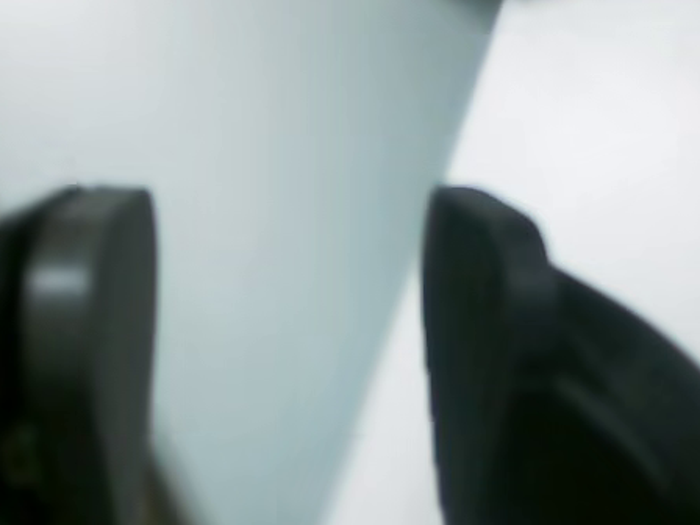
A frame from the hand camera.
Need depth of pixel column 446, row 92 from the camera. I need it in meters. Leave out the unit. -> 0.19
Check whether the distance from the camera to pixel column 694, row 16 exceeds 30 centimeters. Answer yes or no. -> No.
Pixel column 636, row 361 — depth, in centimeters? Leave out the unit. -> 8
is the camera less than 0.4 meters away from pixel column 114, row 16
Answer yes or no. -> Yes.
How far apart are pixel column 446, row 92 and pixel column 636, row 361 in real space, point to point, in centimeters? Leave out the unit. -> 12
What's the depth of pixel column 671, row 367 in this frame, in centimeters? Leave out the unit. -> 8
